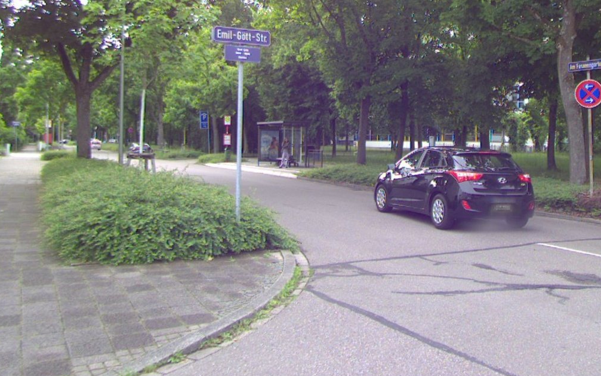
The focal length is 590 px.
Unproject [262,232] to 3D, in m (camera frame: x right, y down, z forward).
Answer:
(-0.51, 0.59, 8.40)

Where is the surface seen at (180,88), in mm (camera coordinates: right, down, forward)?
(-10890, -8728, 53960)

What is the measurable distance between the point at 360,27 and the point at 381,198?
11172 millimetres

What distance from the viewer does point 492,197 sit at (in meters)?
9.78

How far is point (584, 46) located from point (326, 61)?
31.5 ft

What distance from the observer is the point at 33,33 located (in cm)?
2208

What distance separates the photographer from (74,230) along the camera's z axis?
7.56 metres

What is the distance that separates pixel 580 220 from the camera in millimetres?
11484

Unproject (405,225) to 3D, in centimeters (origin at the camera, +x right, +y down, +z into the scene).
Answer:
(188, 63, 1041)

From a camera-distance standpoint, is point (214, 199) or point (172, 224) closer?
point (172, 224)

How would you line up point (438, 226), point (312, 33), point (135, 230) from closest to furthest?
point (135, 230) < point (438, 226) < point (312, 33)

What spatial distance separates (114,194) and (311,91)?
3196cm

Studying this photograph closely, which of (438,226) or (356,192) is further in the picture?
(356,192)

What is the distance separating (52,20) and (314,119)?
21.0m

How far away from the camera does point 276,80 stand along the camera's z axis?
1584 inches

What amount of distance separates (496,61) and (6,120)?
72.7 m

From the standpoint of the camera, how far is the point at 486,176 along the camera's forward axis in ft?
32.0

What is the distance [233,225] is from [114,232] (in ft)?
4.87

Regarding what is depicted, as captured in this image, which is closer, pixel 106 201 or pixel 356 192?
pixel 106 201

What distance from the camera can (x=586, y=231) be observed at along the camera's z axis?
10.0 metres

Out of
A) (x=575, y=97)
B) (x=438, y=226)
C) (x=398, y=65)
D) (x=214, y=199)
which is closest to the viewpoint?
(x=214, y=199)

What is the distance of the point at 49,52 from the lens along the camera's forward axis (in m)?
25.6

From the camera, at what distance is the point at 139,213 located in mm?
7782
